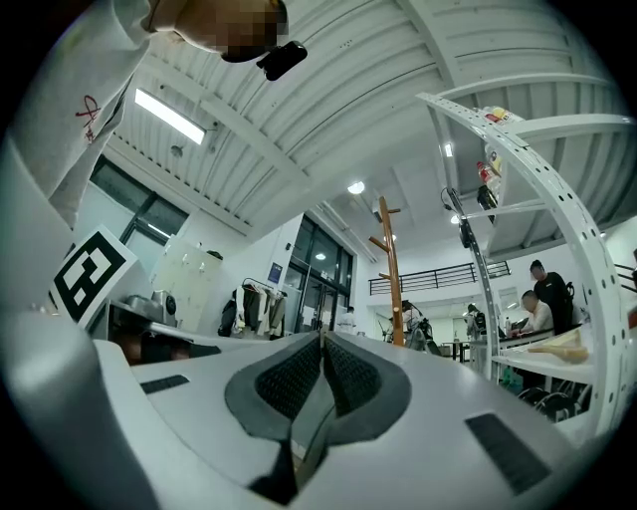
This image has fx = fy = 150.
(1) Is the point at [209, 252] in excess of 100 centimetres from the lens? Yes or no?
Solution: Yes
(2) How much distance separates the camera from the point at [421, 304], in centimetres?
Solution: 478
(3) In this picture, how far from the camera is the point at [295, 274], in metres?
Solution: 4.32
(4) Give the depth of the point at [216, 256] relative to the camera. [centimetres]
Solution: 219
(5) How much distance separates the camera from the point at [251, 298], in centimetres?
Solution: 269
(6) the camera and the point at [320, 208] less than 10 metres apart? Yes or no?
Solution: Yes
